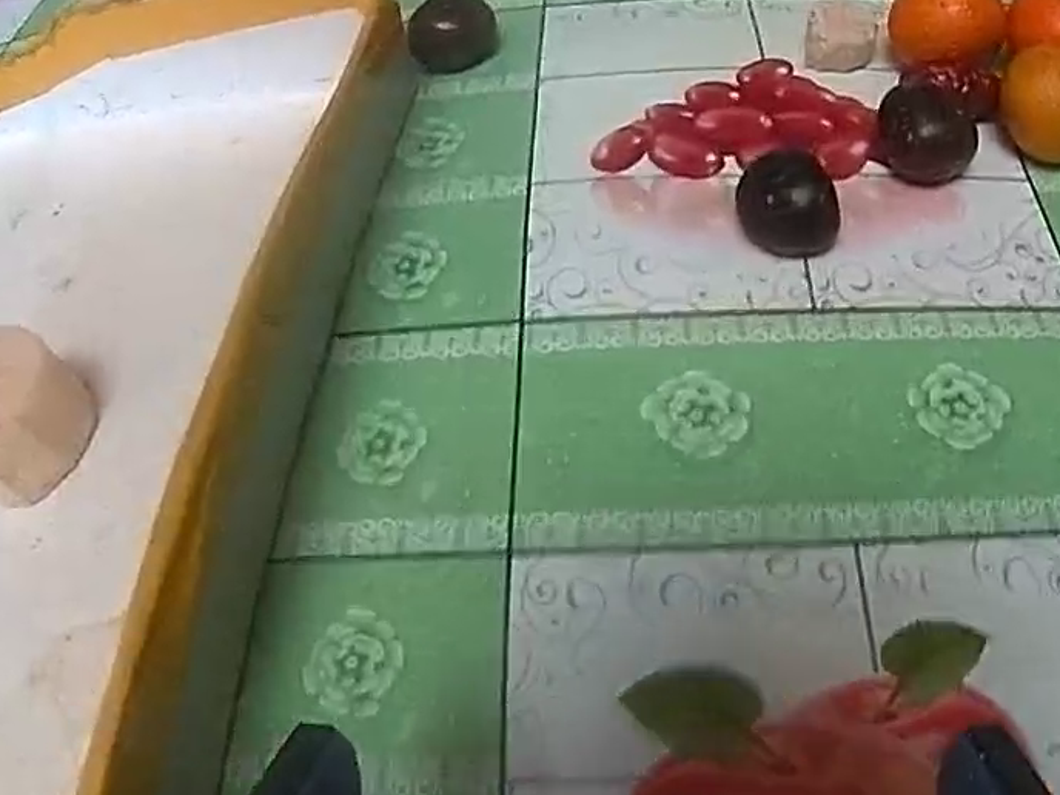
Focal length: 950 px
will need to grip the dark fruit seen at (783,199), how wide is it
Approximately 2.4 centimetres
